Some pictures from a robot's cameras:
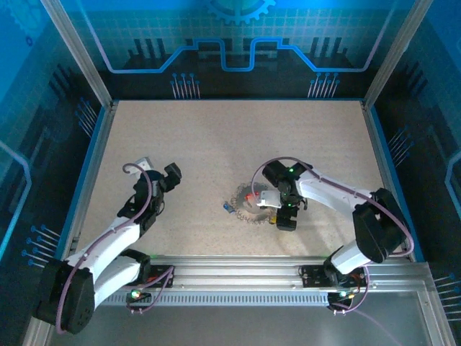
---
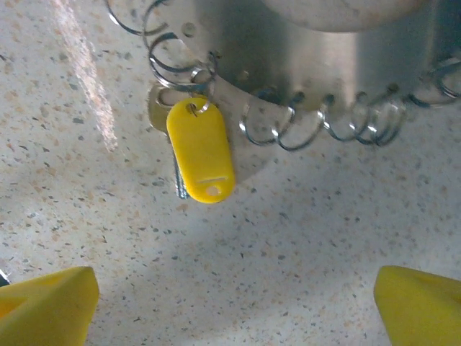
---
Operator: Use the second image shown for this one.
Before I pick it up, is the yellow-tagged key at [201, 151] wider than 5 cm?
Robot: no
